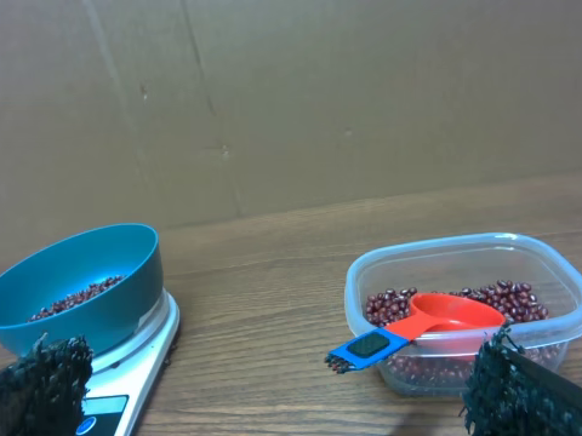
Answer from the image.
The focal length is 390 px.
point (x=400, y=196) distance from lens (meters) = 0.606
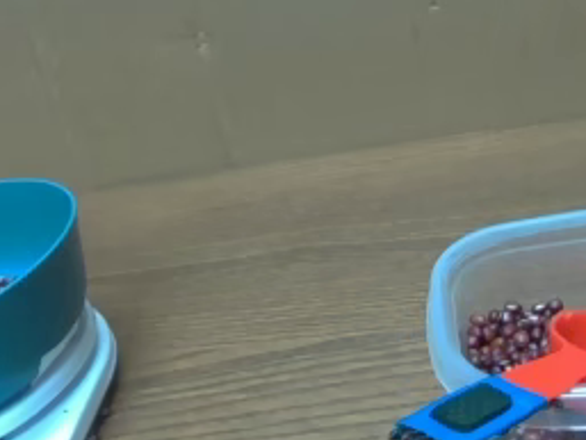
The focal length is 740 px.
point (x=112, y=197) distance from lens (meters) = 0.665
